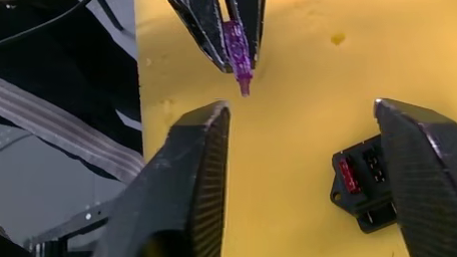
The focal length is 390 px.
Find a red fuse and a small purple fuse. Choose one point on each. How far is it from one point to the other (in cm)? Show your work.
Red fuse: pixel (350, 179), depth ≈ 22.8 cm
Small purple fuse: pixel (236, 42), depth ≈ 11.0 cm
Difference in the image plane ≈ 8.9 cm
Depth difference = 22.8 - 11.0 = 11.8 cm
Distance = √(difference in the image plane² + depth difference²) = √(8.9² + 11.8²) = 14.8 cm
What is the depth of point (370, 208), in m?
0.23
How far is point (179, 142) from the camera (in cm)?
7.3
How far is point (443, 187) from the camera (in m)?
0.07
